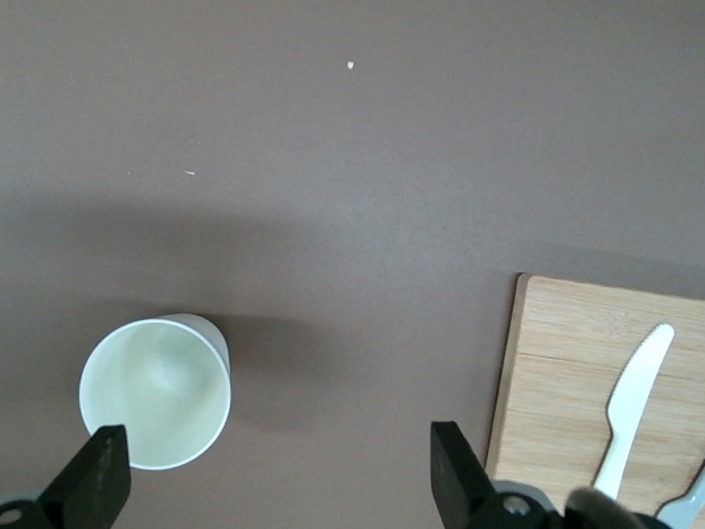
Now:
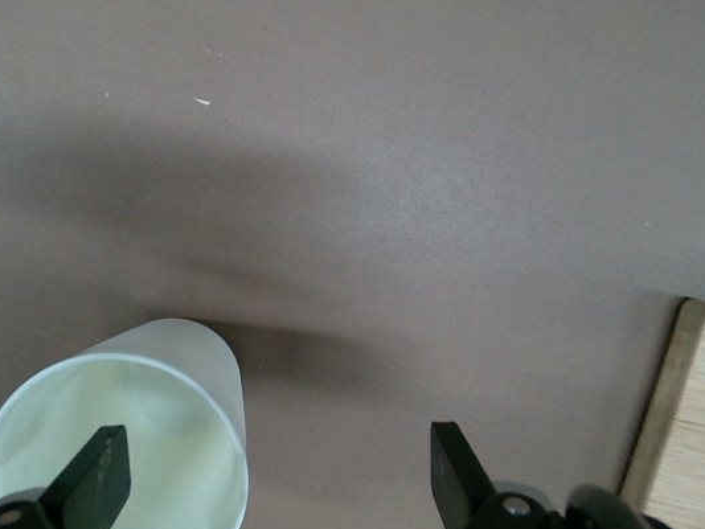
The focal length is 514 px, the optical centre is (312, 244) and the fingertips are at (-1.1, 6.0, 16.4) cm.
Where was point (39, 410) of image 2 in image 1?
[106, 369]
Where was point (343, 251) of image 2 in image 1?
[296, 267]
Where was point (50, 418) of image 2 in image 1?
[114, 374]
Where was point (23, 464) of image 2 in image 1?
[101, 406]
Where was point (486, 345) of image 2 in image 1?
[392, 317]
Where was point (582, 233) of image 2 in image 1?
[447, 236]
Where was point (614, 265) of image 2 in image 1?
[470, 255]
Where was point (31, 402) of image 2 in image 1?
[101, 363]
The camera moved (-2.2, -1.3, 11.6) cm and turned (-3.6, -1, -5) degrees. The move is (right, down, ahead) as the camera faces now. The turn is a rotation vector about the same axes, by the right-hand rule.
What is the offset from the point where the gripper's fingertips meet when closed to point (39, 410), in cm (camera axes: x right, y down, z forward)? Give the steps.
Match in image 1: (106, 369)
Lens distortion: small
Corrected for the turn = (106, 369) rotated by (3.6, 1, 5) degrees = (110, 317)
Disparity in y = 317 - 410 = -93 px
Pixels from centre = 317 - 244 = 73 px
Depth = (focal length * move down - pixels from centre * move ahead) / disparity = (514 * (-1.3) - 73 * 11.6) / (-93) = (-668.2 - 846.8) / (-93) = -1515 / (-93) = 16.3 cm
Right of the camera ≈ -8.8 cm
Down from the camera ≈ 5.4 cm
Offset = (right, down, depth) - fingertips = (-8.8, 5.4, 16.3) - (-1.1, 6.0, 16.4) = (-7.7, -0.6, -0.1) cm
Between the fingers? no
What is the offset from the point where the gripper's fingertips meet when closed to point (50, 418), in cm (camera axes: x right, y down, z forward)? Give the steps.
Match in image 1: (114, 374)
Lens distortion: small
Corrected for the turn = (114, 374) rotated by (3.6, 1, 5) degrees = (118, 323)
Disparity in y = 323 - 418 = -95 px
Pixels from centre = 323 - 244 = 79 px
Depth = (focal length * move down - pixels from centre * move ahead) / disparity = (514 * (-1.3) - 79 * 11.6) / (-95) = (-668.2 - 916.4) / (-95) = -1584.6 / (-95) = 16.7 cm
Right of the camera ≈ -8.7 cm
Down from the camera ≈ 5.7 cm
Offset = (right, down, depth) - fingertips = (-8.7, 5.7, 16.7) - (-1.1, 6.0, 16.4) = (-7.6, -0.3, 0.3) cm
Between the fingers? no
